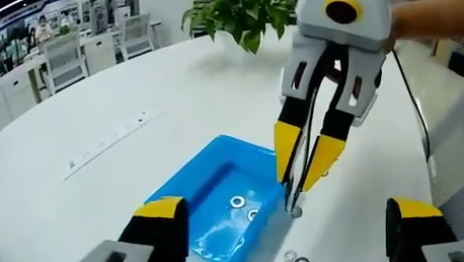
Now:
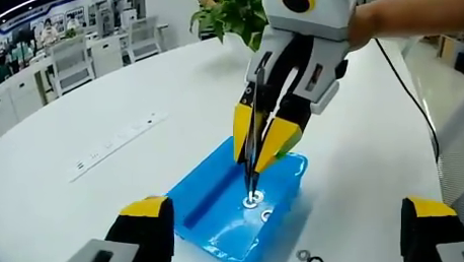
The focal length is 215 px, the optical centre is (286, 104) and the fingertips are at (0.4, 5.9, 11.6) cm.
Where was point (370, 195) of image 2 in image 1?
[357, 196]
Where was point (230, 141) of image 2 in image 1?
[220, 139]
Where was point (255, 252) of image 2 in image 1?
[241, 252]
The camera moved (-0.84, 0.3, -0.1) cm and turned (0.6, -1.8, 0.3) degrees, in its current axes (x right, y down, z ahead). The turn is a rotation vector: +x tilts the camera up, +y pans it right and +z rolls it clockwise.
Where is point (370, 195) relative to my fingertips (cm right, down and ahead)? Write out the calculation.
Match in image 1: (357, 196)
Lens distortion: too large to triangulate
Estimated depth ≈ 27.7 cm
Right of the camera ≈ 12.3 cm
Down from the camera ≈ 13.2 cm
Offset = (right, down, depth) − fingertips = (12.3, 13.2, 27.7) − (0.4, 5.9, 11.6) = (11.9, 7.3, 16.1) cm
Would the fingertips close on that exact spot? no
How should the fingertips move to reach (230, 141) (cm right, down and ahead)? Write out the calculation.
Match in image 1: (220, 139)
Lens distortion: small
With the camera's turn undone = (220, 139) rotated by (-0.6, 1.8, -0.3) degrees = (227, 141)
Parallax in x = 227 − 230 = -3 px, too small to triangulate
Estimated depth ≈ 30.4 cm
Right of the camera ≈ -8.2 cm
Down from the camera ≈ 5.4 cm
Offset = (right, down, depth) − fingertips = (-8.2, 5.4, 30.4) − (0.4, 5.9, 11.6) = (-8.6, -0.5, 18.8) cm
Would the fingertips close on that exact spot? no
